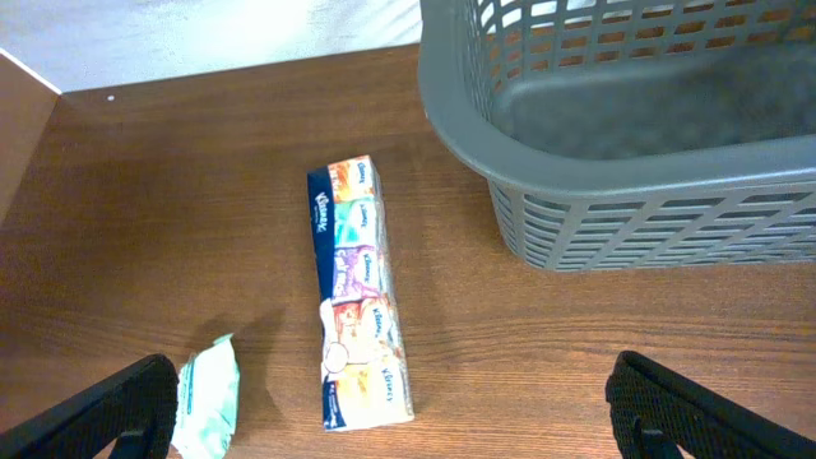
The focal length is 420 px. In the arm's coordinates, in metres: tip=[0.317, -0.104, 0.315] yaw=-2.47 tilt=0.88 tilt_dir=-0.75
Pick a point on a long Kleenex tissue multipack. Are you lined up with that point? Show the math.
Long Kleenex tissue multipack: pixel (364, 370)
Where the gripper would land if it went straight down: (470, 403)
Error right in the picture ≈ -0.088 m
Error up in the picture ≈ 0.026 m
Picture right, in the arm's axes = (cos(yaw), sin(yaw)) = (cos(-2.47), sin(-2.47)) = (-0.783, -0.622)
Picture up, in the arm's axes = (-sin(yaw), cos(yaw)) = (0.622, -0.783)
Move = error right × picture right + error up × picture up = -0.088 × (-0.783, -0.622) + 0.026 × (0.622, -0.783) = (0.085, 0.034) m
New position = tip + move = (0.317, -0.104) + (0.085, 0.034) = (0.402, -0.070) m
Length of the move = √(0.085² + 0.034²) = 0.092 m
Lined up (within 0.02 m)? 0.092 ≥ 0.02, so no
